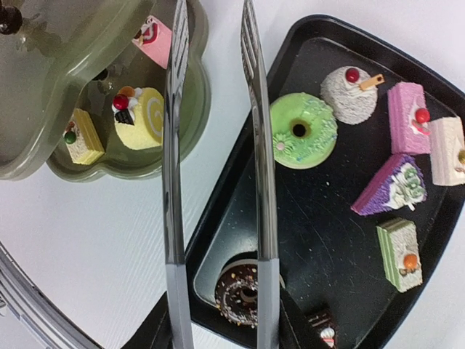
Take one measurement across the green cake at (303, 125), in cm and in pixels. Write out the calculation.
Actual size ≈ 6.5 cm
Endpoints: (301, 93), (307, 168)
Size in the image = sqrt((307 - 301)^2 + (168 - 93)^2) = 75 px
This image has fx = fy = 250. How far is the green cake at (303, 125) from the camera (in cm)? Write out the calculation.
Depth = focal length * actual size / size in the image = 250 * 6.5 / 75 = 21.7 cm
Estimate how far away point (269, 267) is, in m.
0.082
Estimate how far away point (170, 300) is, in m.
0.079
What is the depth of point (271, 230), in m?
0.084
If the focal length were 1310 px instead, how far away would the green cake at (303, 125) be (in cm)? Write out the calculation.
Depth = focal length * actual size / size in the image = 1310 * 6.5 / 75 = 113.5 cm
